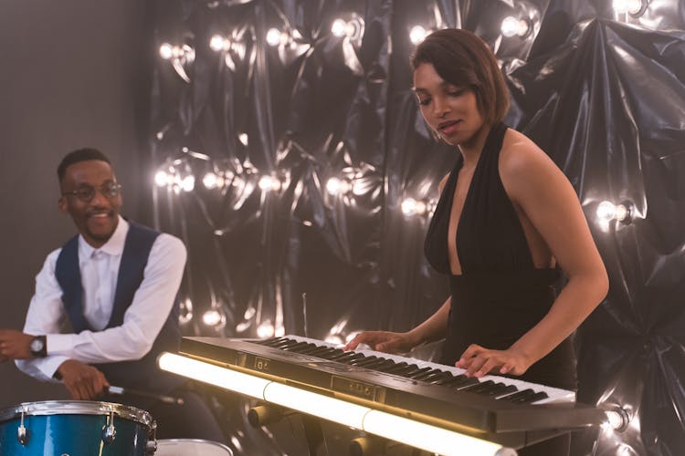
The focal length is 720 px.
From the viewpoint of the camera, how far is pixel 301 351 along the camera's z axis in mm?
1965

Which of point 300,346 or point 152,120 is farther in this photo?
point 152,120

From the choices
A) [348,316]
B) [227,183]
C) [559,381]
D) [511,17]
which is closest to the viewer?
[559,381]

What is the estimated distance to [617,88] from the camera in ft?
8.55

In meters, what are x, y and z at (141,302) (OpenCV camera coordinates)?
(-0.96, 0.35, 3.44)

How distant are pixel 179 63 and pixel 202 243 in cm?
114

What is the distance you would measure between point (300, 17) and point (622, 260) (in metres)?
2.16

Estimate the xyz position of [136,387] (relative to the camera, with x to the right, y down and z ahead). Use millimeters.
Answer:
(-979, 758, 3439)

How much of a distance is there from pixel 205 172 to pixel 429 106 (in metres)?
2.49

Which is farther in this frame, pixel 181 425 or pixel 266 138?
pixel 266 138

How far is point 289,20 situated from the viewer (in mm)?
3924

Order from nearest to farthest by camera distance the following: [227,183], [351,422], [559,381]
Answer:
[351,422] → [559,381] → [227,183]

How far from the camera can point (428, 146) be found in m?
3.22

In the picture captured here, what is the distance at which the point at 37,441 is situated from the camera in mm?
2307

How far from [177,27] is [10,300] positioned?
1895mm

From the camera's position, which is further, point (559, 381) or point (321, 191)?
point (321, 191)

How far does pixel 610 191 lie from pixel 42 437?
2.10 metres

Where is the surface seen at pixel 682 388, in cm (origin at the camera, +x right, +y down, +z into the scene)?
(115, 54, 244)

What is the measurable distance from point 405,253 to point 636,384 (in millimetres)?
1139

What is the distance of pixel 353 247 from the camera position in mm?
3549

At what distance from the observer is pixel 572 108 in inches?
107

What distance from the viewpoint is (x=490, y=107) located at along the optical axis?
1.99 metres

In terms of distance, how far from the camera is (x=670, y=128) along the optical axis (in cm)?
246
